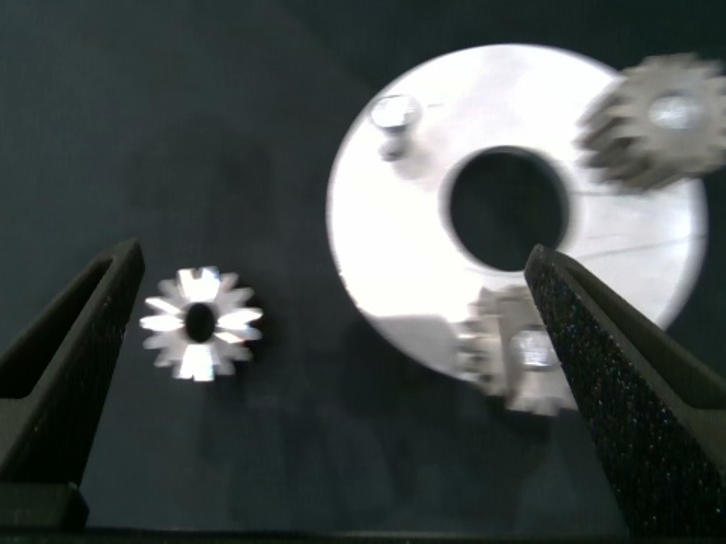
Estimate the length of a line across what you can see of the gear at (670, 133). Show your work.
Actual span: about 4.3 cm
Opposite edges: (650, 57), (682, 177)
Span in pixels = sqrt((682 - 650)^2 + (177 - 57)^2) = 124 px
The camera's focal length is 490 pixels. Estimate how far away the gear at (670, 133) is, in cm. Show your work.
Depth = focal length * actual span / span in pixels = 490 * 4.3 / 124 = 17.0 cm
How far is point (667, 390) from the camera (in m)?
0.077
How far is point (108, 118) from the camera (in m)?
0.223
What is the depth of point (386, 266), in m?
0.193
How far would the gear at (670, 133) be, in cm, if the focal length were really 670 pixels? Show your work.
Depth = focal length * actual span / span in pixels = 670 * 4.3 / 124 = 23.2 cm
